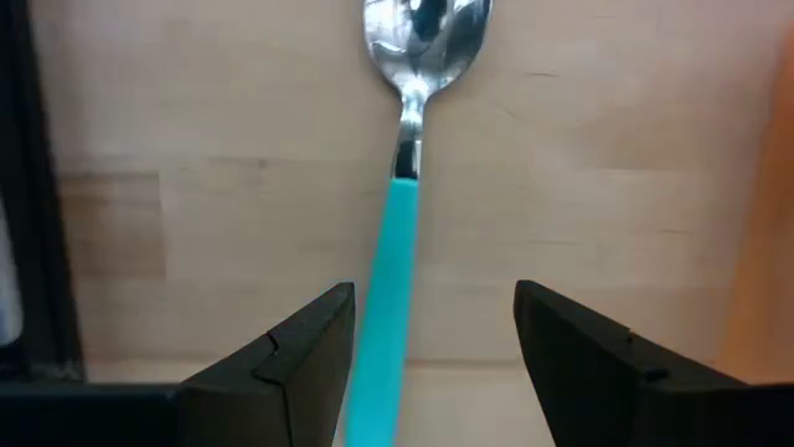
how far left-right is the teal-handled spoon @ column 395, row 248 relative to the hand left 1.2 centimeters
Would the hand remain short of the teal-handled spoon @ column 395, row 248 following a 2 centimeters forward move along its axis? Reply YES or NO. YES
